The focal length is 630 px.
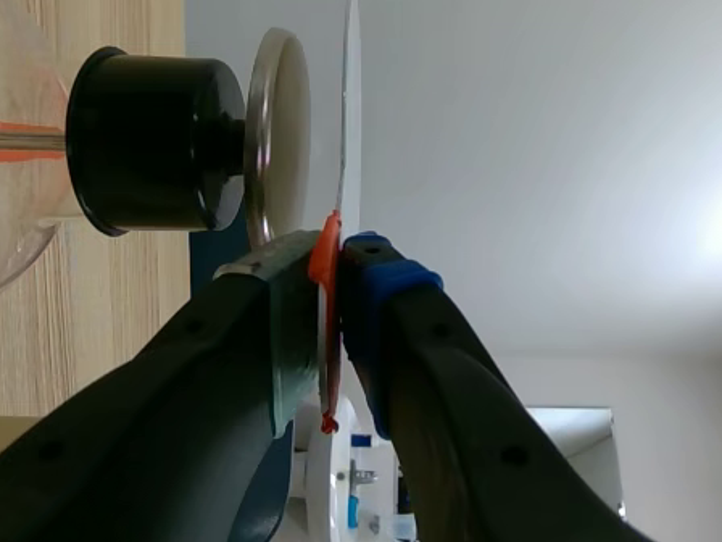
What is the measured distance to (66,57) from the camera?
334 mm

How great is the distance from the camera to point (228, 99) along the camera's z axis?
0.13 metres

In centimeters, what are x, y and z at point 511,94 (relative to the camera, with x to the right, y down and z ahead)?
(32.7, -38.3, 133.3)

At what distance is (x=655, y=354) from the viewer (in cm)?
269.5

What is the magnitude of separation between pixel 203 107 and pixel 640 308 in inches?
95.76

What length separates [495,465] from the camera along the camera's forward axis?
66mm

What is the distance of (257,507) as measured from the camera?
0.64m

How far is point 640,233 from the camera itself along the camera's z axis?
1.81 m

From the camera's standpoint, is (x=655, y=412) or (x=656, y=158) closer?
(x=656, y=158)

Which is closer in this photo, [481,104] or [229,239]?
[229,239]

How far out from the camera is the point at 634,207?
1.69 meters

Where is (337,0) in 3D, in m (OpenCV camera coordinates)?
(-0.042, -0.493, 1.129)

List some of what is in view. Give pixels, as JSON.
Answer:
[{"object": "metal disc", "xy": [278, 133]}]

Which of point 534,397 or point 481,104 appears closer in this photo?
point 481,104

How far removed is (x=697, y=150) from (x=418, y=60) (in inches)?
28.92

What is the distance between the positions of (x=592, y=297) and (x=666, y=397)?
0.81 meters

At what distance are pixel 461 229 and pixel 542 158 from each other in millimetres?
391

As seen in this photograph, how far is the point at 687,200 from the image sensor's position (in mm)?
1650
